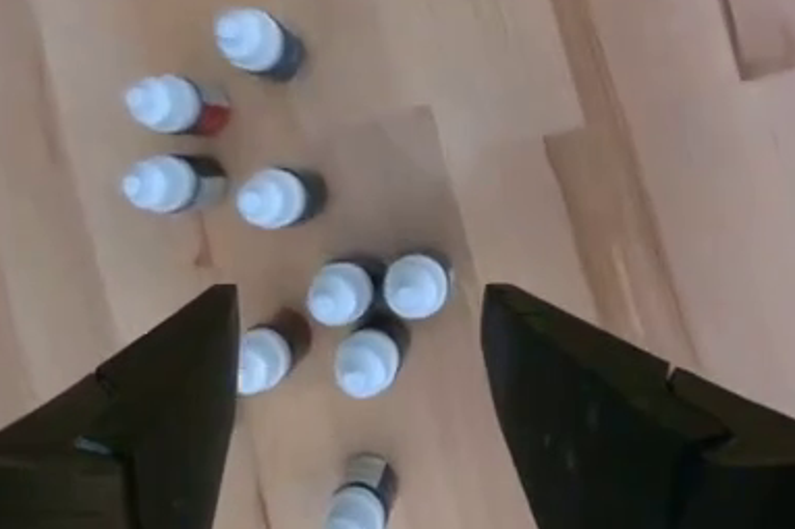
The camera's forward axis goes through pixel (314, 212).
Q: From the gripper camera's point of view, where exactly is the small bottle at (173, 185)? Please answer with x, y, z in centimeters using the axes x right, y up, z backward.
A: (-4.1, 0.6, -20.5)
